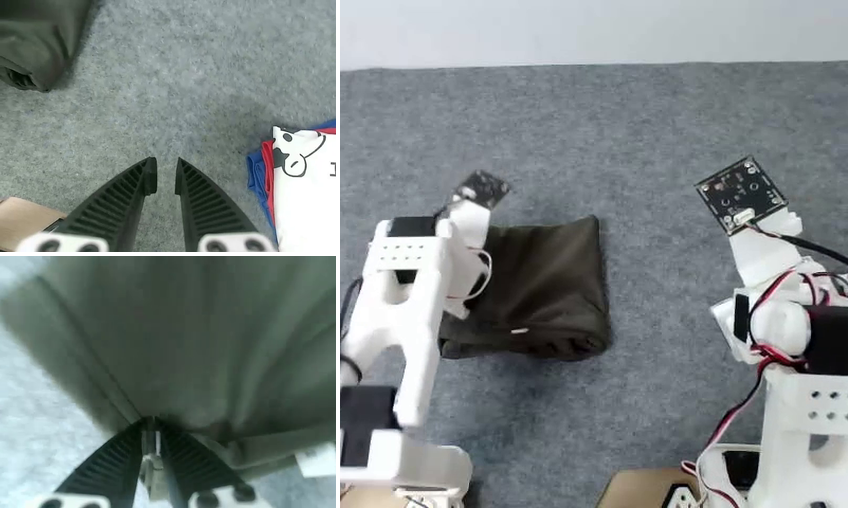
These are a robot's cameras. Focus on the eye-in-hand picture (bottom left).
Prompt: I need to know which is nearer the camera, the point at <311, 346> or the point at <258, 483>.
Response: point at <311, 346>

Prompt: How far apart are the point at <258, 483> and the cloth located at <178, 346> in real space, point to point? Give it in inches.
Response: 4.6

Prompt: Compared with the cloth located at <178, 346>, is the point at <238, 500> farther from the camera? True or false?
Response: false

Prompt: In the actual world, the point at <108, 455> is how far from the point at <311, 346>? Give it in inches.
Response: 4.8

Prompt: How far off is the point at <177, 319> from whoever took this picture? Give it in inches.
Response: 5.1

Prompt: Tell me if the point at <49, 340> is nearer to the camera than 4 inches. True or false?
Response: false

Prompt: From where this photo was taken, how far away is the point at <108, 455>? Give it in inches.
Response: 3.9

Prompt: I'm checking: the point at <69, 279> further than 9 inches from the camera? True or false?
Response: false

